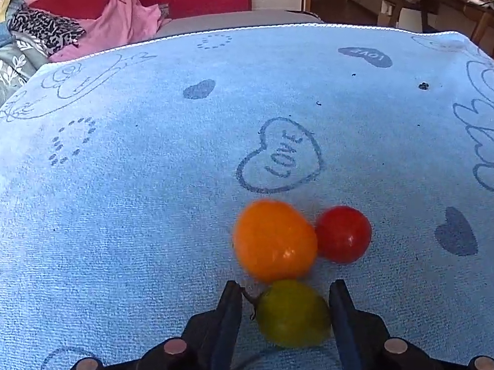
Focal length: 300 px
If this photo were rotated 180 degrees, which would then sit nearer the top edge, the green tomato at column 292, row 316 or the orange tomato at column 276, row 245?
The green tomato
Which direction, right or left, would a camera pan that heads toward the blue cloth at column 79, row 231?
Left
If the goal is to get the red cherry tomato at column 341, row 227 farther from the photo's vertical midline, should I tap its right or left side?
Left
